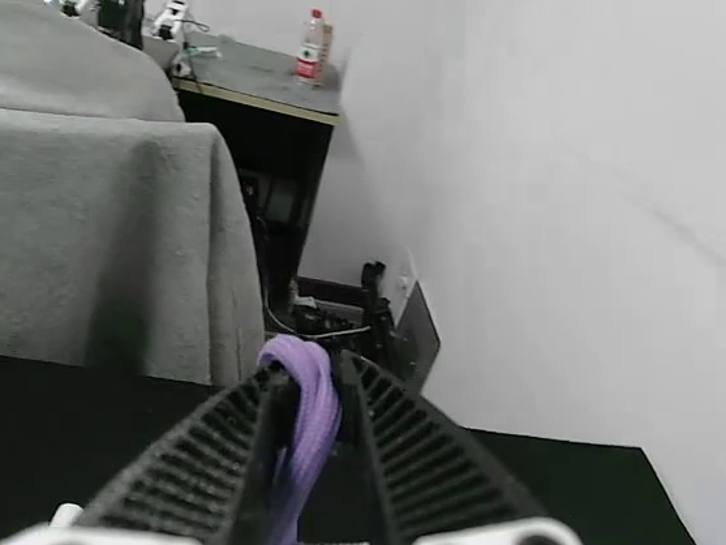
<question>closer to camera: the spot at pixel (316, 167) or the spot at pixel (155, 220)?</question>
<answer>The spot at pixel (155, 220)</answer>
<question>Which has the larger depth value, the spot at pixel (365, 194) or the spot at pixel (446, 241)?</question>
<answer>The spot at pixel (365, 194)</answer>
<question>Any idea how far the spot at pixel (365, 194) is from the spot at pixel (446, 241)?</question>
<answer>0.7 meters</answer>
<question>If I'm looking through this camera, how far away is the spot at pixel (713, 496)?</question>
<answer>0.6 meters</answer>
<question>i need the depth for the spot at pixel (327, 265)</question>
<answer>2.5 meters</answer>
